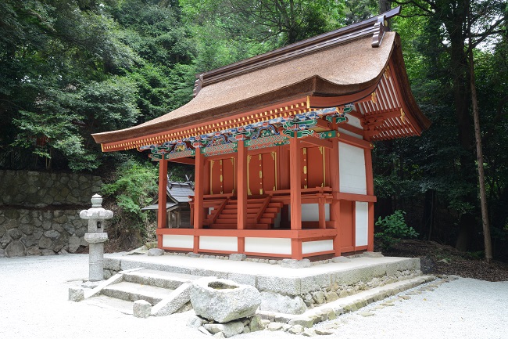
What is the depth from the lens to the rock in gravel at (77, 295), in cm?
610.2
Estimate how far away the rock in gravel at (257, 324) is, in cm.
452.3
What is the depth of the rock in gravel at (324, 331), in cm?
436.7
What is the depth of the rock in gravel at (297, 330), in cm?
440.0
